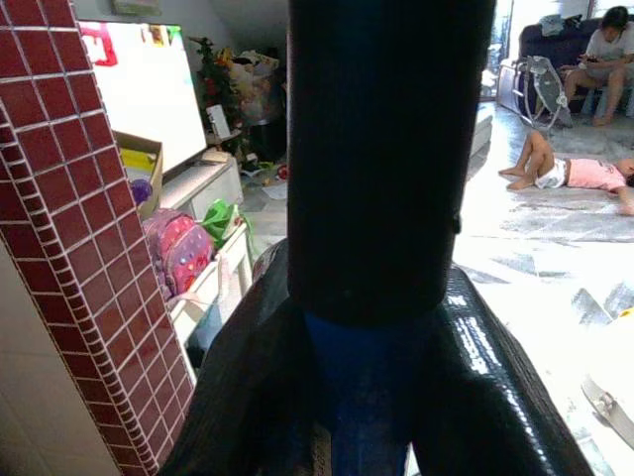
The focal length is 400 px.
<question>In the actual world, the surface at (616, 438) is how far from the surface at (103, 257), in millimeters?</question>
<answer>1091 mm</answer>
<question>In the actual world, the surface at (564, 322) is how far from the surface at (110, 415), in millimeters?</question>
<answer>1204 mm</answer>
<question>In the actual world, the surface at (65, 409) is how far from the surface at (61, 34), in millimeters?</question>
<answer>541 mm</answer>
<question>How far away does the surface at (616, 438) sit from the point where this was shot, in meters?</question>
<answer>0.888 m</answer>
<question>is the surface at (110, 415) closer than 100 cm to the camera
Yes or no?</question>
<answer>yes</answer>
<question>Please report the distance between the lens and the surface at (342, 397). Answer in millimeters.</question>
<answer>64 mm</answer>
